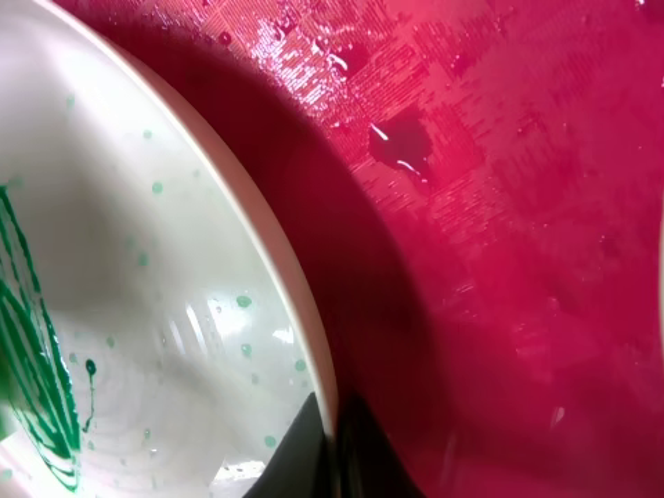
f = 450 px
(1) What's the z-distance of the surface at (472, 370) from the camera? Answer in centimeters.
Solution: Approximately 8.5 centimeters
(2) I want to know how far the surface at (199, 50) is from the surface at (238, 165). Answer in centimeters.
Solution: Approximately 2.3 centimeters
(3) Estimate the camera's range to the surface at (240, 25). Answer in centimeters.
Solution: Approximately 8.3 centimeters
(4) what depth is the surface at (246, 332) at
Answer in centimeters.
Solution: Approximately 10.0 centimeters
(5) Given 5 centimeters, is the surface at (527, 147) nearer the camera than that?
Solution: Nope
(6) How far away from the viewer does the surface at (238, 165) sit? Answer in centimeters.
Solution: Approximately 9.1 centimeters
